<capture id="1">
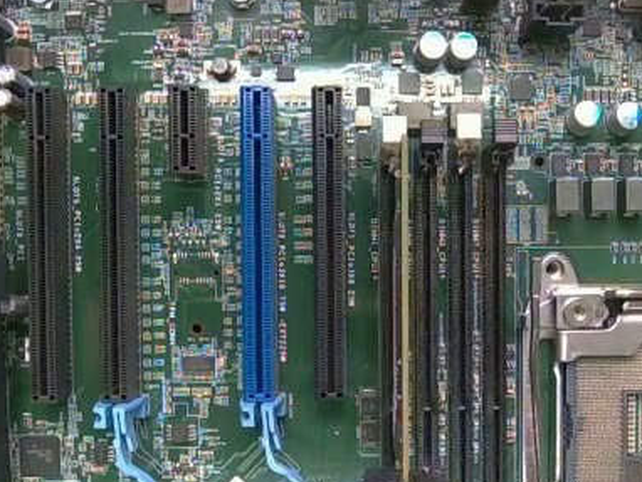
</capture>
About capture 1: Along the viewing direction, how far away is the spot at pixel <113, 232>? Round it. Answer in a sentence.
I'd estimate 0.20 metres.
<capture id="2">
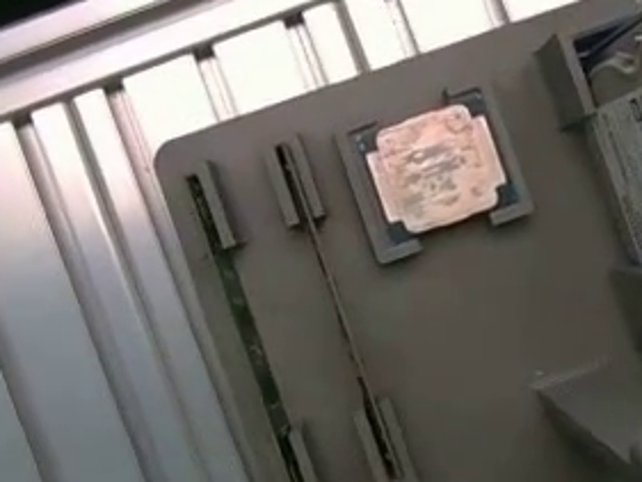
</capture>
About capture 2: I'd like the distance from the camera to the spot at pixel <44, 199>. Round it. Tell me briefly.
Approximately 0.38 metres.
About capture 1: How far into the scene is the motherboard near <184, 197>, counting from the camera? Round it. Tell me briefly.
Roughly 0.20 metres.
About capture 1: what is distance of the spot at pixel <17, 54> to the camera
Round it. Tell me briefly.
0.20 metres from the camera.
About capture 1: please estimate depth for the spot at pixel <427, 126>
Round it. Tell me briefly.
0.18 metres.
